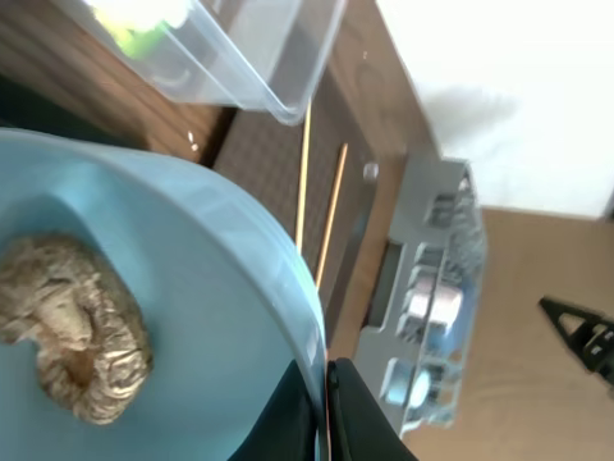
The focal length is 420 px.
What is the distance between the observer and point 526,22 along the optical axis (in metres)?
0.524

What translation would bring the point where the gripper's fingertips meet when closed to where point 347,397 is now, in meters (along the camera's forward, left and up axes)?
(-0.024, -0.005, 0.005)

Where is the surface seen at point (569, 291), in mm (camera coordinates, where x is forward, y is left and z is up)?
(1013, -660, -153)

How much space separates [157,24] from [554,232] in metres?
1.133

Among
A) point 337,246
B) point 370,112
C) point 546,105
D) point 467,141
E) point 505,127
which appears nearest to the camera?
point 337,246

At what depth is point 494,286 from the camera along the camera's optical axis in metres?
1.105

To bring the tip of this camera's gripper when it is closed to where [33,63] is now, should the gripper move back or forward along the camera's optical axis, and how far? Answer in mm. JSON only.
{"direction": "forward", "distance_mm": 124}

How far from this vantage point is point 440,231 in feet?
2.187

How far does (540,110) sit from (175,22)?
0.688 m

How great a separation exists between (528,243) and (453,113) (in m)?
0.519

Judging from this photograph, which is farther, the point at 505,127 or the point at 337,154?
the point at 505,127

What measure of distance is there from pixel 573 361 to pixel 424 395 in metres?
0.570

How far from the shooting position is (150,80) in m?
0.269

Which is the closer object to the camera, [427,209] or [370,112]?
[370,112]

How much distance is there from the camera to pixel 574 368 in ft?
3.167

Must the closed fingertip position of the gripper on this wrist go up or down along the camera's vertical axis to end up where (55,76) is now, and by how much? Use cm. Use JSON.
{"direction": "up", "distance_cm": 11.8}

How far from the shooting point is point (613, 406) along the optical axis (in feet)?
2.983

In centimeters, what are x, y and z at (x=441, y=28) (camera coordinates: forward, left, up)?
(57.5, -19.0, 28.3)

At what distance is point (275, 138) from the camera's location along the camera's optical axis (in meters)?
0.402

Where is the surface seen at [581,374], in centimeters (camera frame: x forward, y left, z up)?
(95.5, -65.2, -34.2)

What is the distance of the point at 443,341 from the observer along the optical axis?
896mm

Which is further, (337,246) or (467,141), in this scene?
(467,141)

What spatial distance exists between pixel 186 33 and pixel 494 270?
109.5 centimetres

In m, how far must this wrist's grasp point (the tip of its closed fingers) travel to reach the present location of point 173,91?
0.235

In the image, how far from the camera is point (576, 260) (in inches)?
40.37

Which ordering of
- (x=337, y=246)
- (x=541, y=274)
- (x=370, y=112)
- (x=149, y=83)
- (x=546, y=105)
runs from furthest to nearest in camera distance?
(x=541, y=274) → (x=546, y=105) → (x=370, y=112) → (x=337, y=246) → (x=149, y=83)

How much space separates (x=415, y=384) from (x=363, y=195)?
29.0 cm
